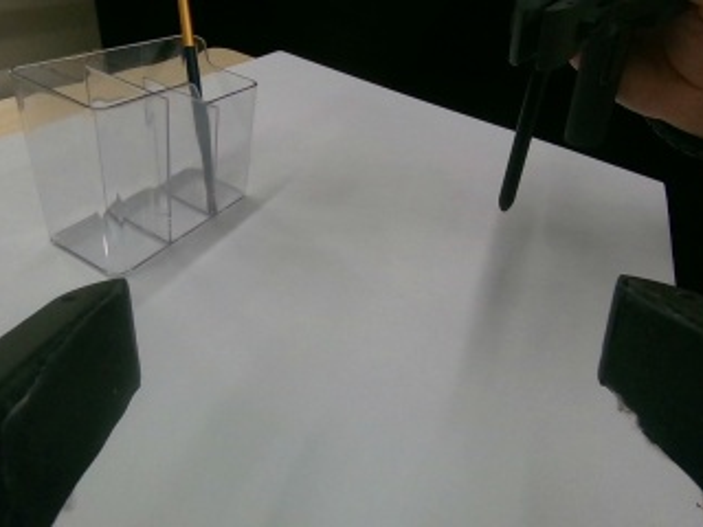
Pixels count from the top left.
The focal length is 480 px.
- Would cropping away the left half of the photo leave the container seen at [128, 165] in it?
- no
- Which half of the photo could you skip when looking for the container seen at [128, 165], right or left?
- right
